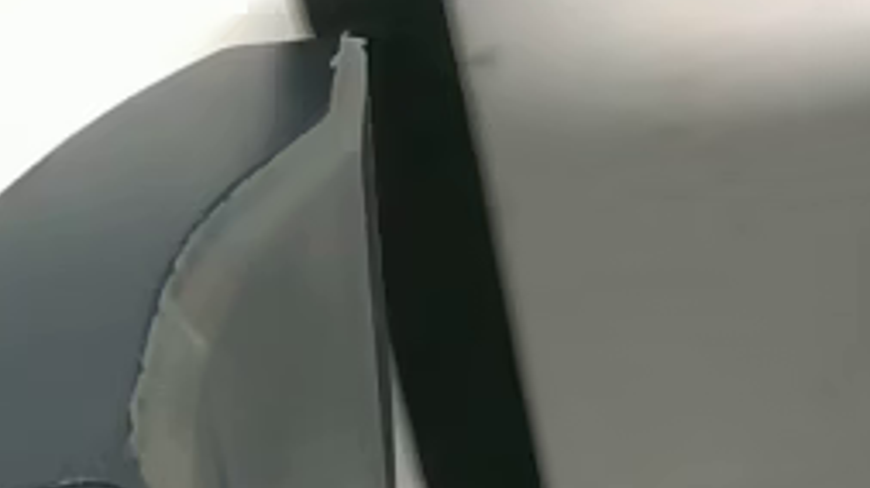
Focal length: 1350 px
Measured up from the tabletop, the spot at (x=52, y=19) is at 0 mm.
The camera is 163 mm above the tabletop.
